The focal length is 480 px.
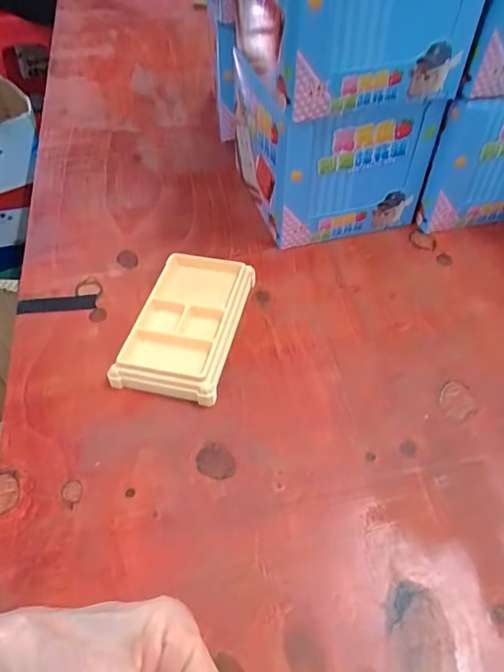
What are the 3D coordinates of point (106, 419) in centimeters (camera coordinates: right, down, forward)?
(-10.7, 6.1, 35.4)

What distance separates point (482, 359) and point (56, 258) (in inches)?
15.75

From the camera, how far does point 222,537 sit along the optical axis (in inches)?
11.77

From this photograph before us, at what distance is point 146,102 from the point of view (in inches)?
30.15

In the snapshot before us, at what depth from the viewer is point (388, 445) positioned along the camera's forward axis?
13.39 inches

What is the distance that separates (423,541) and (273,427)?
119 millimetres

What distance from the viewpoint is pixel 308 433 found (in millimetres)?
343

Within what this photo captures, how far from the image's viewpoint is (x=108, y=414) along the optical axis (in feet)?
1.173

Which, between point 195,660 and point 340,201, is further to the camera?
point 340,201

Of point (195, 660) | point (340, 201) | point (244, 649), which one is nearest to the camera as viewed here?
point (195, 660)

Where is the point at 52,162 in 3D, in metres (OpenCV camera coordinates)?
(-0.247, -0.215, 0.600)

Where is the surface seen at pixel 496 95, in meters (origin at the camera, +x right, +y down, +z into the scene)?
(0.199, -0.196, 0.395)

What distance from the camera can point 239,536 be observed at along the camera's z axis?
29.9cm

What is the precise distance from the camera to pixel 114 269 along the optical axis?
0.465 metres

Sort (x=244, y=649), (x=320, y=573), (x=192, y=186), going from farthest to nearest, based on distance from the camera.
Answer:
(x=192, y=186)
(x=320, y=573)
(x=244, y=649)

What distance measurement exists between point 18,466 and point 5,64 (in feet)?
7.839

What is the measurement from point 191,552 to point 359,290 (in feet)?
0.876

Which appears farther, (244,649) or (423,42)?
(423,42)

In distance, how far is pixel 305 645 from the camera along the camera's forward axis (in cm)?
26.0

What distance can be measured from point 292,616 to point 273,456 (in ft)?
0.317

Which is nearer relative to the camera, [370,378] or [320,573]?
[320,573]

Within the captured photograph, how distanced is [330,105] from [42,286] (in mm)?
293

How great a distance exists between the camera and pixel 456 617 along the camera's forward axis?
0.877 ft
